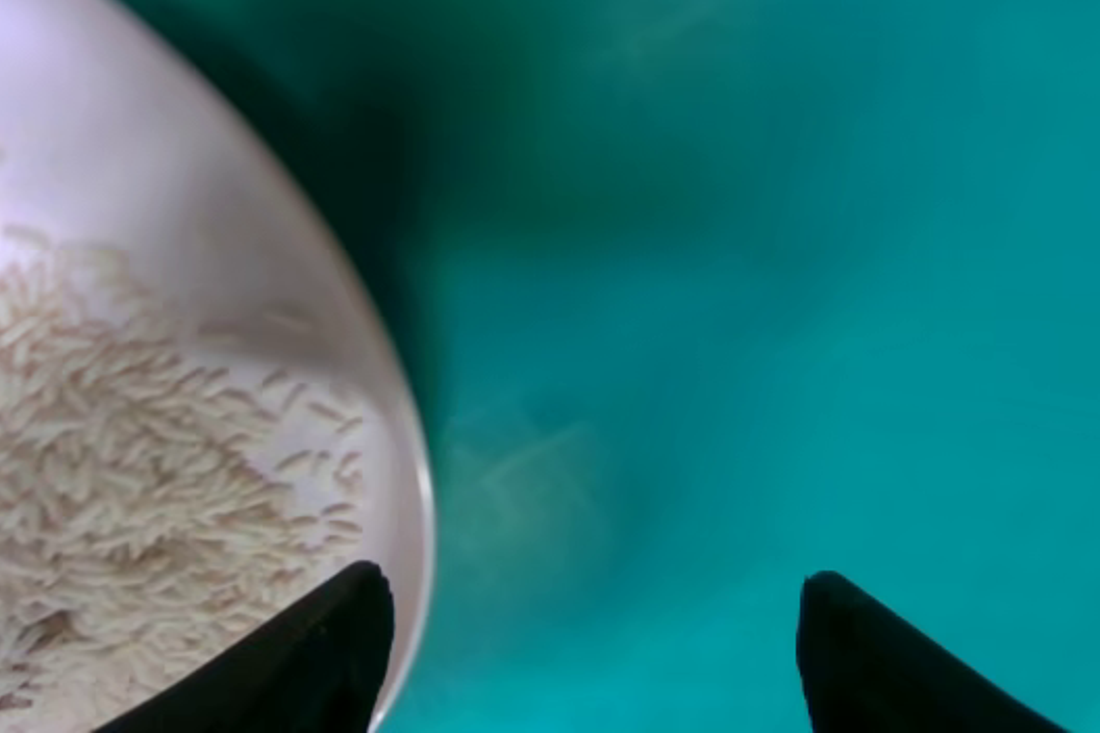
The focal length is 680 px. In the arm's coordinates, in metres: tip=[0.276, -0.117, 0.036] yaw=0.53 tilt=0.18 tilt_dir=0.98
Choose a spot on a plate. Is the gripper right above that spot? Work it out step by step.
Plate: pixel (103, 167)
Spot straight below the gripper: (557, 452)
Gap right in the image: about -0.067 m
Gap up in the image: about 0.056 m
Image right, in the arm's axes = (cos(yaw), sin(yaw)) = (cos(0.53), sin(0.53)) = (0.863, 0.506)
Image up, in the arm's axes = (-sin(yaw), cos(yaw)) = (-0.506, 0.863)
Move = gap right * image right + gap up * image up = -0.067 * (0.863, 0.506) + 0.056 * (-0.506, 0.863) = (-0.086, 0.014) m
Goal = tip + move = (0.276, -0.117) + (-0.086, 0.014) = (0.190, -0.103) m
Distance to move = sqrt((-0.086)^2 + 0.014^2) = 0.087 m
Lined up (within 0.02 m)? 0.087 >= 0.02, so no
